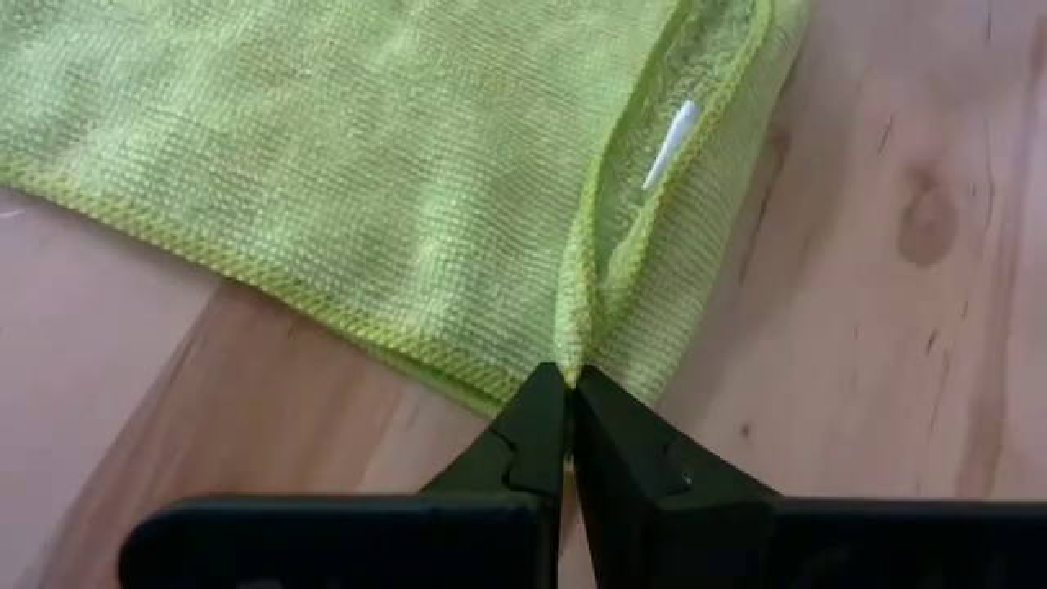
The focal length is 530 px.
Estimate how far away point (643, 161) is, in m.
0.122
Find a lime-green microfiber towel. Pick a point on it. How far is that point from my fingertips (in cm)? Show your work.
Where the fingertips would meet: at (576, 391), depth ≈ 11.0 cm
Lime-green microfiber towel: at (383, 154), depth ≈ 11.4 cm
Ahead = object depth − fingertip depth = 11.4 − 11.0 = 0.4 cm
Right of the fingertips ≈ -4.1 cm
Down from the fingertips ≈ -5.0 cm
Straight-line distance = √(ahead² + right² + down²) = √(0.4² + (-4.1)² + (-5.0)²) = 6.5 cm
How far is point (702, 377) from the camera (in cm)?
11.9
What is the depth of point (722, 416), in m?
0.118
